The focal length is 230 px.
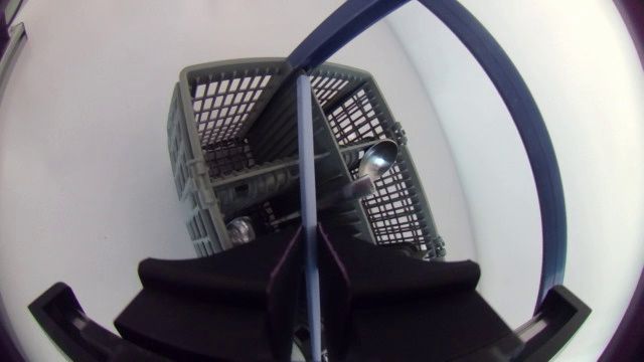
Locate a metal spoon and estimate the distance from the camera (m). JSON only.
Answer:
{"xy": [377, 161], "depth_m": 0.168}

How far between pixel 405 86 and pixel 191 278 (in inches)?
21.74

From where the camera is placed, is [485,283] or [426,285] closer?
[426,285]

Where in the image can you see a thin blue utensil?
(305, 151)

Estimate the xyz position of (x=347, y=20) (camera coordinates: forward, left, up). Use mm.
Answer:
(92, -17, 71)

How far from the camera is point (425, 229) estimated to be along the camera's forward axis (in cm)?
16.8

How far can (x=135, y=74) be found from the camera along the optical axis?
17.3 centimetres

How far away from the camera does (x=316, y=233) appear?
9.4 centimetres

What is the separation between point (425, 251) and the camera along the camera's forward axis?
0.536ft

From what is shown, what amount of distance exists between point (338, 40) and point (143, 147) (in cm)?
18.4

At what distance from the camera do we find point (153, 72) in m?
0.187

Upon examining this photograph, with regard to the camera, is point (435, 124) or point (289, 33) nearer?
point (289, 33)

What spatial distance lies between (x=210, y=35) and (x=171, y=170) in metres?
0.185

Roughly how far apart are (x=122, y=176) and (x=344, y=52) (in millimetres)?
397

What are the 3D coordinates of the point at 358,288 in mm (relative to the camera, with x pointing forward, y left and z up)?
(40, -9, -24)

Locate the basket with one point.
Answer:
(201, 131)

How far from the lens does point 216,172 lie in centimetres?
19.7

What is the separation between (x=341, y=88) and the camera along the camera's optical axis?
0.186m

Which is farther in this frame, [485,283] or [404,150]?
[485,283]

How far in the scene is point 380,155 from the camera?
0.166m
